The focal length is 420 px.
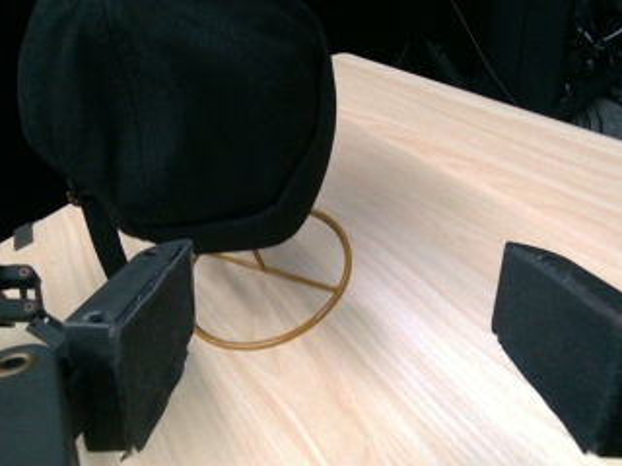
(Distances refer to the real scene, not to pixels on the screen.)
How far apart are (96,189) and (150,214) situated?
31mm

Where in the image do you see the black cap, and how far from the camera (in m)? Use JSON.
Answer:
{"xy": [173, 107], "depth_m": 0.181}

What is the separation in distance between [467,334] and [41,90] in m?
0.286

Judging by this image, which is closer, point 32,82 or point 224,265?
point 32,82

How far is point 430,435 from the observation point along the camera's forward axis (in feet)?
0.835

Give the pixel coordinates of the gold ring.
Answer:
(319, 292)

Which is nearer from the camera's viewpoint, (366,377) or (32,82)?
(32,82)

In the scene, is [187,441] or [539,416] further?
[187,441]

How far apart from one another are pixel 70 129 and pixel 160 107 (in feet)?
0.146

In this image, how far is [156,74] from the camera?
0.577ft

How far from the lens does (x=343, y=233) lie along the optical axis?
38.2cm

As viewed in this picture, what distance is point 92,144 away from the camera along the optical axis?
0.190 metres

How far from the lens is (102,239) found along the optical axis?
29.5 cm

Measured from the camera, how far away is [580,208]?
0.342 meters

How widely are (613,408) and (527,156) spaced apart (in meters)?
0.377

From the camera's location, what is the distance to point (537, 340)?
8.4cm

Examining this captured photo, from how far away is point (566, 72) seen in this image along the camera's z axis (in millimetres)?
1192

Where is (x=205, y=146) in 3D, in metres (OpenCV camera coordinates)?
(-0.048, -0.039, 0.189)

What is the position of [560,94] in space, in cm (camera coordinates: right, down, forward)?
(71.4, -39.8, 121.5)
